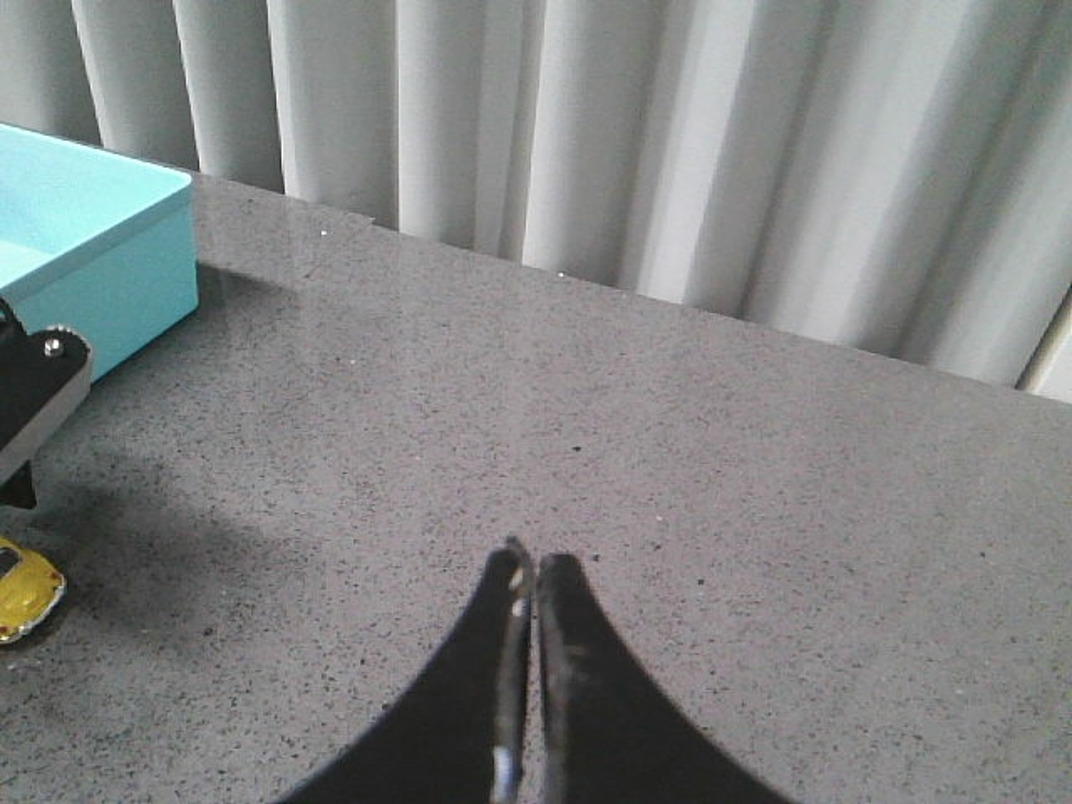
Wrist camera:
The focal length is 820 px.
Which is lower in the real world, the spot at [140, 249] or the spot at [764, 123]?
spot at [140, 249]

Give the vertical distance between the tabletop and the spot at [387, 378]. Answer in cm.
0.0

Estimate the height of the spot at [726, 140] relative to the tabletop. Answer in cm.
14.1

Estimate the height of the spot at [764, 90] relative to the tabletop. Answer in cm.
17.8

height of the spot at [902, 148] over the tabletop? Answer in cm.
15.8

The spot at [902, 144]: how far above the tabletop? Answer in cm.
16.1

